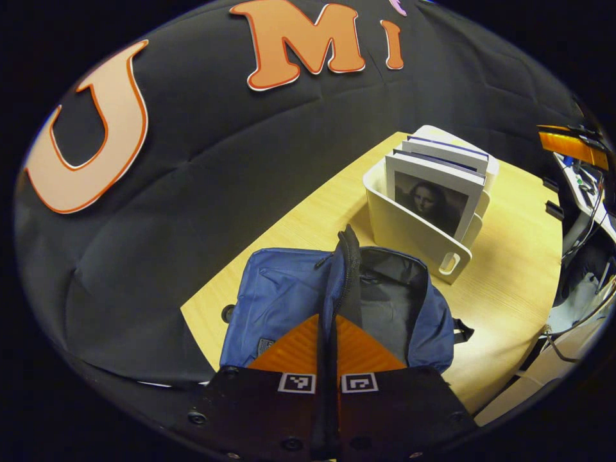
The distance between the lens and point (166, 130) is 9 in.
Point (328, 366) and the portrait book @ (433, 195) sit about 12 in from each other.
The distance from point (360, 111) to point (166, 130) is 21 in.
From where the picture was taken, the portrait book @ (433, 195) is about 11 in away.
